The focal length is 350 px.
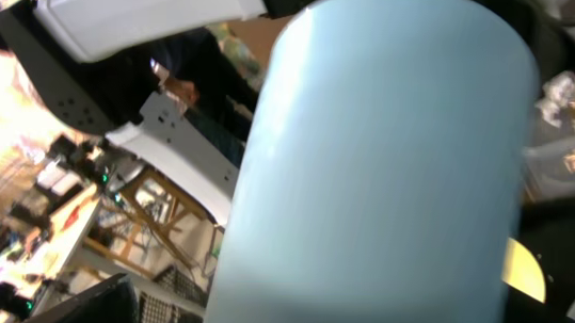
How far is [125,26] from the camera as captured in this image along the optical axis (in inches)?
10.37

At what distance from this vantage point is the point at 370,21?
0.069 m

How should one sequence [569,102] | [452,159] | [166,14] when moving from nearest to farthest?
[452,159] < [166,14] < [569,102]

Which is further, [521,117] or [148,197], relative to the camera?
[148,197]

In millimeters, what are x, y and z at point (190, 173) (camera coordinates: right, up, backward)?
(-107, -13, -390)

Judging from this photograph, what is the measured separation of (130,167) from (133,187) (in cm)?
10.8

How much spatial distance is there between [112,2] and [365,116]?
0.842 ft

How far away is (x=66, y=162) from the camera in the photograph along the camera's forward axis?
1.480 m

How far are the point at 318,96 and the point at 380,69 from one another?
0.51 inches

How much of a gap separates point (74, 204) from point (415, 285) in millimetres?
1862

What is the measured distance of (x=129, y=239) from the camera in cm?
233.4

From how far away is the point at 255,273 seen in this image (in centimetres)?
7.0

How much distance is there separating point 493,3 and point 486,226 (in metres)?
0.097

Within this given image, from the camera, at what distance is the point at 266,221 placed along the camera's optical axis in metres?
0.069

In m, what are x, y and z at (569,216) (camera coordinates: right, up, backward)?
(0.312, -0.061, -0.367)

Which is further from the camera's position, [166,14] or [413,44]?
[166,14]

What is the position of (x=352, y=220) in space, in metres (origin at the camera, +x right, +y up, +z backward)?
(0.012, -0.010, -0.061)

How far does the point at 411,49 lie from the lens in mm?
64

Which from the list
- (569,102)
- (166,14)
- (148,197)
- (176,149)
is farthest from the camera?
(148,197)

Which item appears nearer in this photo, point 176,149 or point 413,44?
point 413,44

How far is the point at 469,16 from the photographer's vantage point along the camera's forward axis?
0.214 feet

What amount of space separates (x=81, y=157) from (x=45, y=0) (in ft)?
4.720

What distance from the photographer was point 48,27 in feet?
0.899
